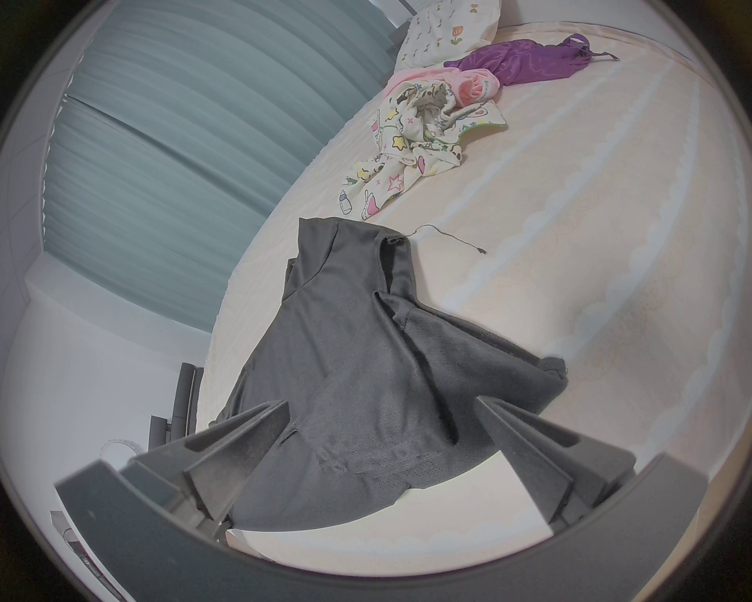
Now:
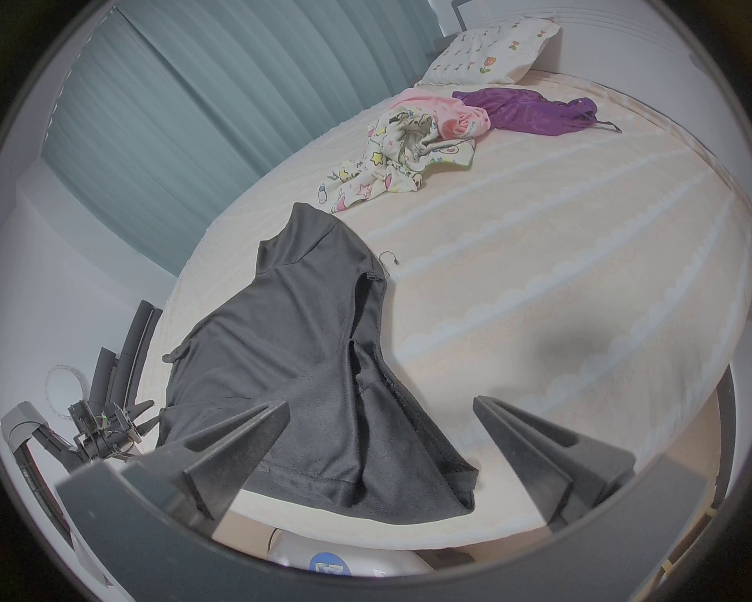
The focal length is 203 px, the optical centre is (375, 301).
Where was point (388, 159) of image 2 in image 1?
[411, 141]
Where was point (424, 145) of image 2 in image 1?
[447, 115]
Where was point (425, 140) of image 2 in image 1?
[445, 109]
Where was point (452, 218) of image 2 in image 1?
[523, 181]
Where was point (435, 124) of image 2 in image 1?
[450, 90]
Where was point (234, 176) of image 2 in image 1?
[241, 223]
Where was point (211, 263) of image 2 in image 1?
[241, 312]
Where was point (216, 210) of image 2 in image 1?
[233, 261]
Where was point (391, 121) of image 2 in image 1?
[400, 101]
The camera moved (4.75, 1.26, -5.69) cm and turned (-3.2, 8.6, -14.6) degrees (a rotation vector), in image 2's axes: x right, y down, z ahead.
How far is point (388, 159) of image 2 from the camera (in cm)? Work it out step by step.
In image 1: (411, 141)
Lens distortion: too large to triangulate
Depth by eye ≈ 28.4 cm
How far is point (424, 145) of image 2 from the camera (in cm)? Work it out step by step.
In image 1: (447, 115)
Lens distortion: too large to triangulate
Depth by eye ≈ 26.4 cm
